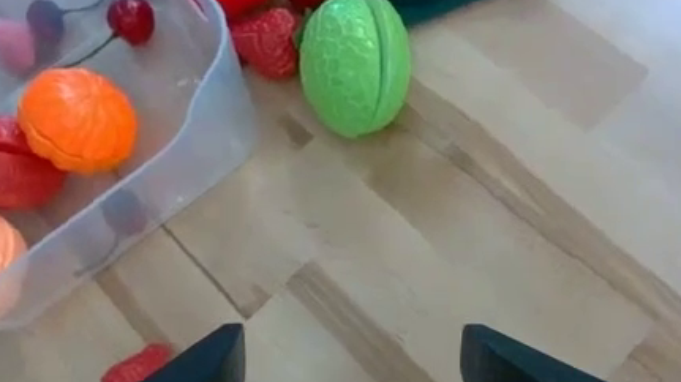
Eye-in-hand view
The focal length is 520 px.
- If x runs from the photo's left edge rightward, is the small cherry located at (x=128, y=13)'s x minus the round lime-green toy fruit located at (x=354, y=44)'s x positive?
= no
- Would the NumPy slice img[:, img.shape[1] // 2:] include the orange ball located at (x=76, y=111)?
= no
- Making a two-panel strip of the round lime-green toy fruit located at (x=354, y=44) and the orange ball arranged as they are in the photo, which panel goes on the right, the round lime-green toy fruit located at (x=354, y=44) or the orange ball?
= the round lime-green toy fruit
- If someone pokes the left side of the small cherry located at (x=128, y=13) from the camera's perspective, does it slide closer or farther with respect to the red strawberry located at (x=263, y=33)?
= closer
